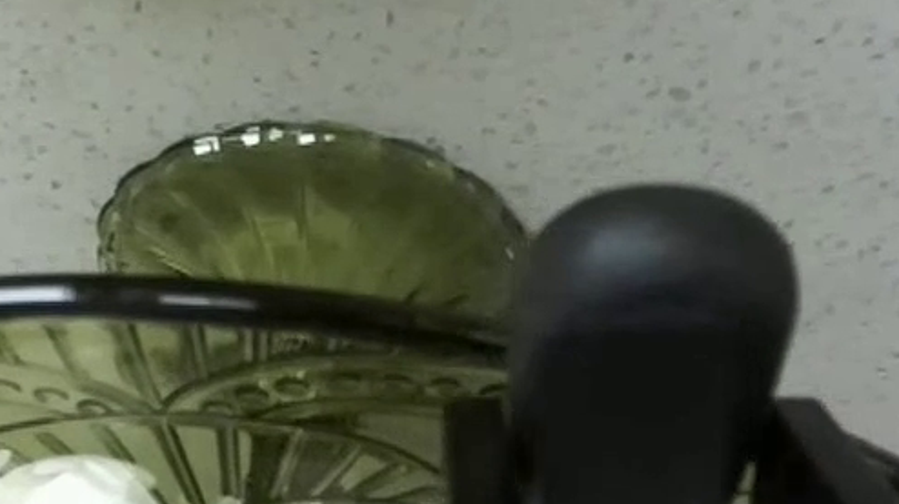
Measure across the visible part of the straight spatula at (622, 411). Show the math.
True size ≈ 2.9 cm
Endpoints: (509, 376), (749, 451)
Size in the image = √((749 - 509)² + (451 - 376)²) = 251 px
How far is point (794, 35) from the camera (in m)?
0.281
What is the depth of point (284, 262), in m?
0.333
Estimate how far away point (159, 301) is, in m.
0.163
